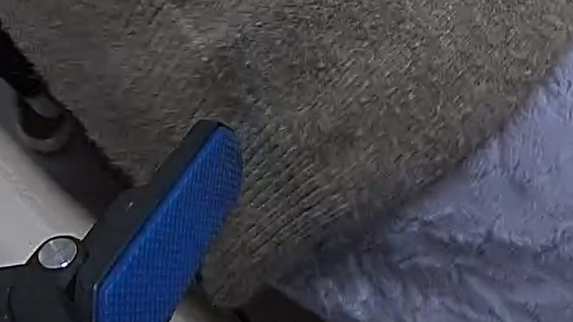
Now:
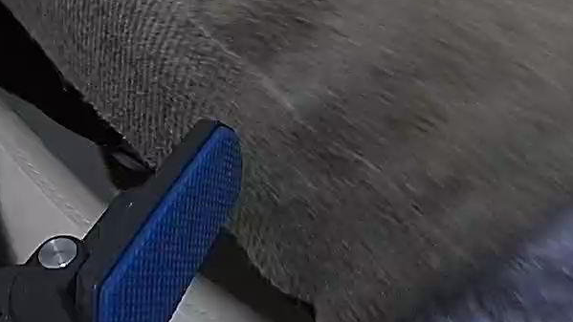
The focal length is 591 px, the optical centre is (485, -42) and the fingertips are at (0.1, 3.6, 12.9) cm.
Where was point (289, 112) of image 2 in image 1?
[197, 51]
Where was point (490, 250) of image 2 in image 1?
[369, 204]
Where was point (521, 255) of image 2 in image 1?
[400, 215]
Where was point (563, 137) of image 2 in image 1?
[450, 98]
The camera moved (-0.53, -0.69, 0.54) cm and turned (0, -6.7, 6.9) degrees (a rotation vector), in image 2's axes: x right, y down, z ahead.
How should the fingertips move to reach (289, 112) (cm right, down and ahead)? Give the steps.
Match in image 1: (197, 51)
Lens distortion: large, but it has little effect on this depth
With the camera's turn undone = (197, 51) rotated by (0, 6.7, -6.9) degrees = (290, 75)
Parallax in y = 75 − 112 = -37 px
Pixels from centre = 75 − (-42) = 117 px
Depth = (focal length × move down − pixels from centre × move ahead) ÷ parallax = (591 × (-0.69) − 117 × 0.54) ÷ (-37) = (-407.79 − 63.18) ÷ (-37) = -470.97 ÷ (-37) = 12.7 cm
Right of the camera ≈ -4.5 cm
Down from the camera ≈ 3.5 cm
From the fingertips = (right, down, depth) − fingertips = (-4.5, 3.5, 12.7) − (0.1, 3.6, 12.9) = (-4.6, -0.1, -0.2) cm
Would closing now pinch that exact spot? maybe
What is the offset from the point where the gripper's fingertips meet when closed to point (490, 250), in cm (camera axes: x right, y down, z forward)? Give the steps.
Match in image 1: (369, 204)
Lens distortion: too large to triangulate
Depth by eye ≈ 11.6 cm
Right of the camera ≈ 0.1 cm
Down from the camera ≈ 6.3 cm
From the fingertips = (right, down, depth) − fingertips = (0.1, 6.3, 11.6) − (0.1, 3.6, 12.9) = (0.0, 2.7, -1.3) cm
Would closing now pinch that exact spot? no
